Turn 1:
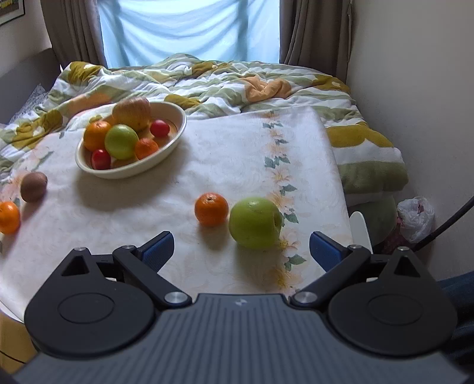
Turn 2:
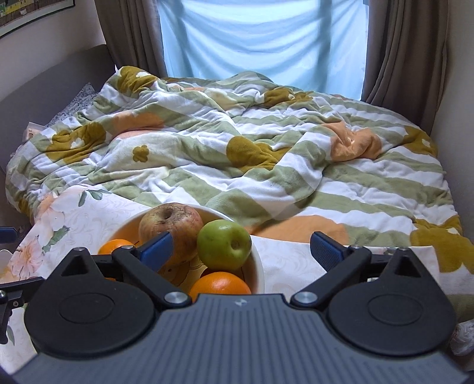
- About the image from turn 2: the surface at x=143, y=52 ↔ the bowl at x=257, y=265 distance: 1.508 m.
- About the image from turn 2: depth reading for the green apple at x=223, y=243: 0.190 m.
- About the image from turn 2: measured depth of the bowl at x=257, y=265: 0.202 m.
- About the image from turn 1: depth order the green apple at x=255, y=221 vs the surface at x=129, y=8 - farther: The surface at x=129, y=8.
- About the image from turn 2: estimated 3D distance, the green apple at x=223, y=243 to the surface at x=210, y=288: 0.045 m.
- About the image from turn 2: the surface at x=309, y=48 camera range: 1.063 m.
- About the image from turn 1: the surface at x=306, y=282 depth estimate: 0.188 m.
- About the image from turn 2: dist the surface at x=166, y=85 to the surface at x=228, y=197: 0.716 m.
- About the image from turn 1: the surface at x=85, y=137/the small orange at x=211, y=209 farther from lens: The surface at x=85, y=137.
